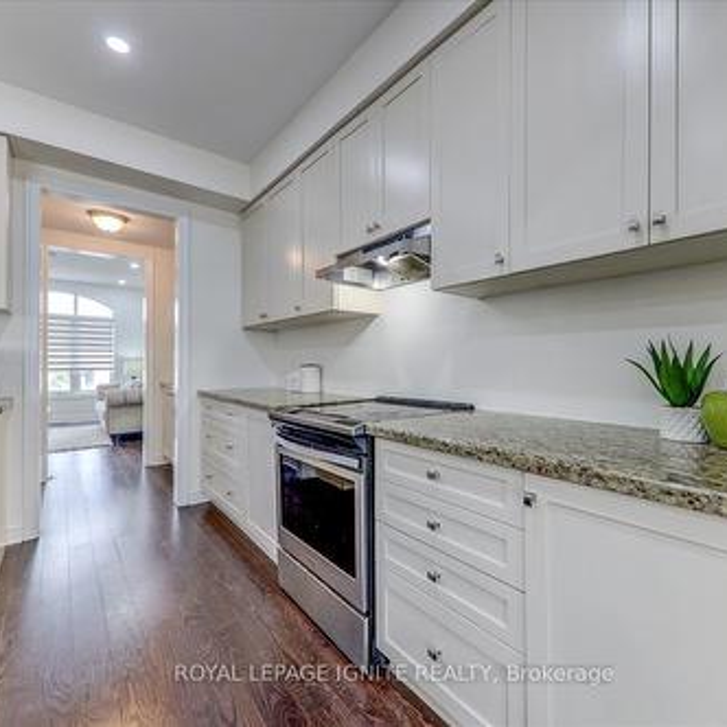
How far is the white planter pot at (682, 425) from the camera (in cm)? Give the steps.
Endpoints: (658, 429), (705, 429)
Real size ≈ 13.4 cm
Apparent size = 705 − 658 = 47 px
Focal length ≈ 430 px
Distance from the camera = focal length × real size ÷ apparent size = 430 × 13.4 ÷ 47 = 122.6 cm
